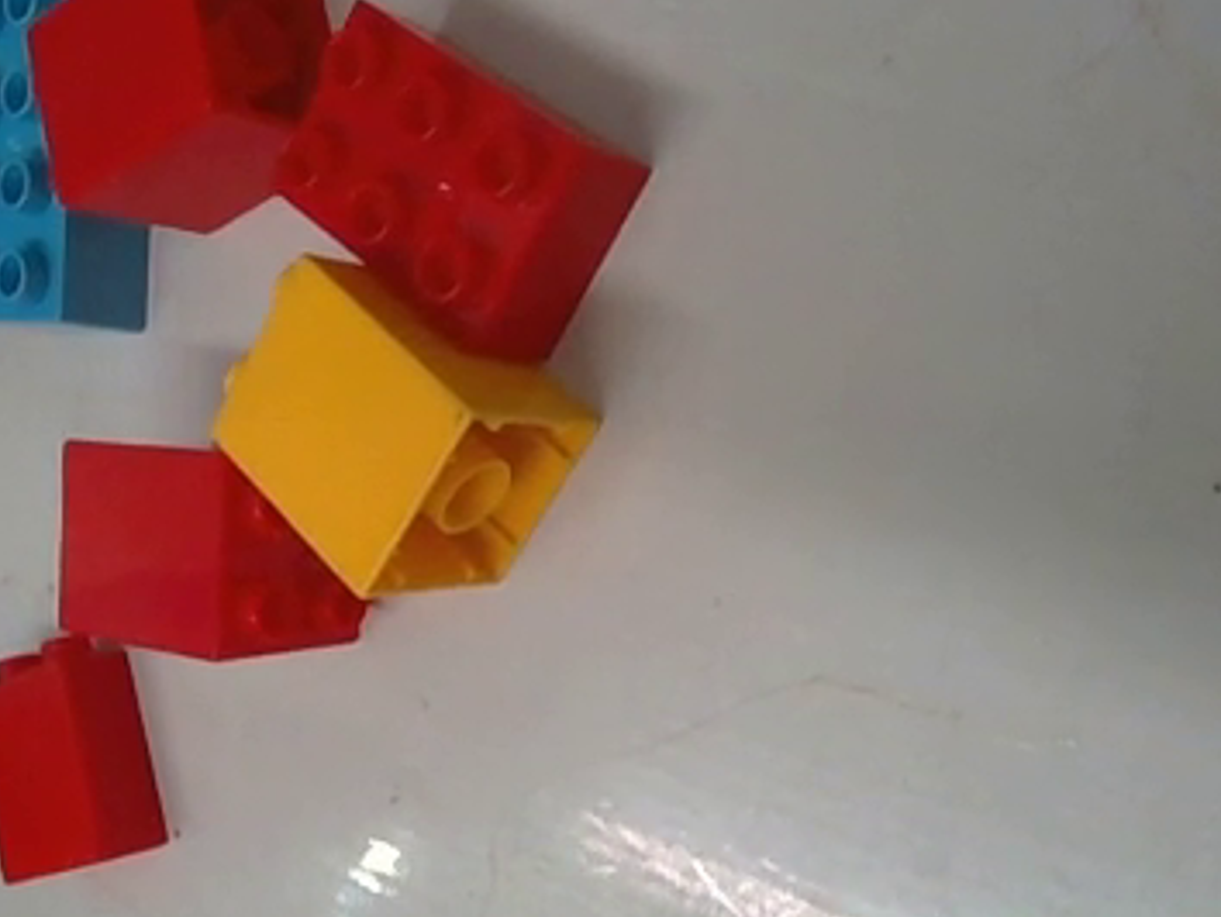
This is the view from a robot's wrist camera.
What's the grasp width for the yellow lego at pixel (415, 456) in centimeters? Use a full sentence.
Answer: To grasp the yellow lego at pixel (415, 456), the gripper must open about 3.4cm.
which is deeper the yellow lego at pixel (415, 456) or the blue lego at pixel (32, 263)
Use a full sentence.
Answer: Of the two, the yellow lego at pixel (415, 456) and the blue lego at pixel (32, 263), the farther is the blue lego.
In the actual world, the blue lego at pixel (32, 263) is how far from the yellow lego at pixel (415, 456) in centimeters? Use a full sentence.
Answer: The actual distance between the blue lego at pixel (32, 263) and the yellow lego at pixel (415, 456) is close to 10.2cm.
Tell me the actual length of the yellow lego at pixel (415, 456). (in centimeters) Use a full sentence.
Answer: Based on the photo, the length of the yellow lego at pixel (415, 456) is estimated at 4.8cm.
